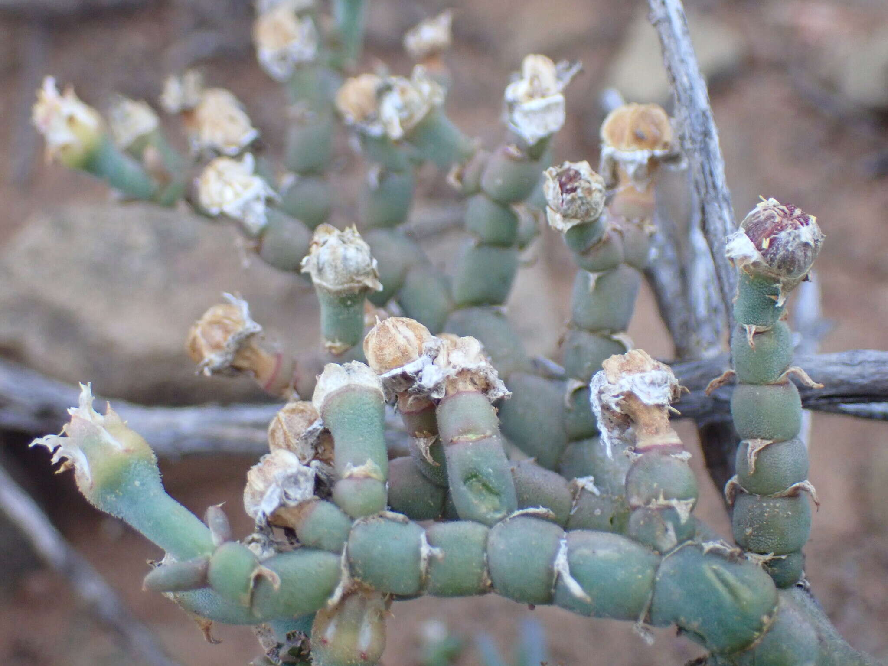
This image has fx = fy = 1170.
The pale green stem segment at [358, 448] — how wide is it in reality?
Answer:
0.4 cm
